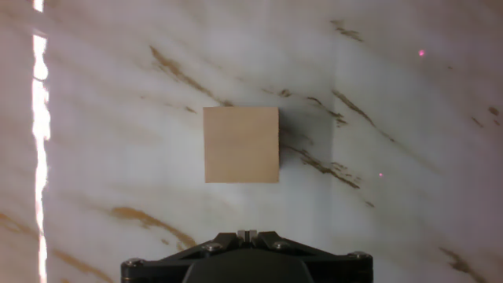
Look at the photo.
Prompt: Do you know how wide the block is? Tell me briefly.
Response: It's about 5.6 centimetres across.

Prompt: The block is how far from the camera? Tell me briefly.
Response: 26.5 centimetres or so.

